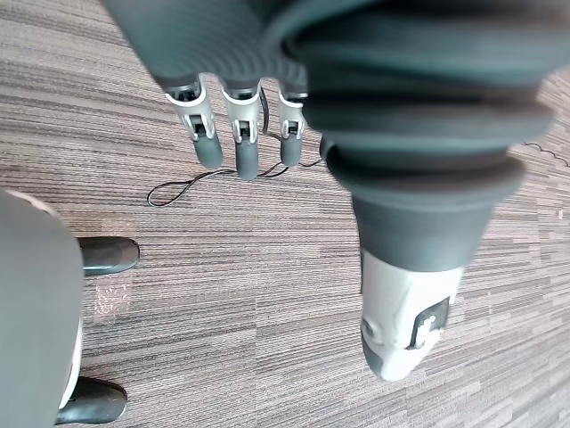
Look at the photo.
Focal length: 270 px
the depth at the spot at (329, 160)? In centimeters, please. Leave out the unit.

7.1

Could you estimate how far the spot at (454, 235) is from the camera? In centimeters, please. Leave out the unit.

6.1

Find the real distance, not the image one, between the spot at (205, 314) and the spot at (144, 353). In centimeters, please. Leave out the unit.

13.0

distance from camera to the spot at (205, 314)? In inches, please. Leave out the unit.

22.9

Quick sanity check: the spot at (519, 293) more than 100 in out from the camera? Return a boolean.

False

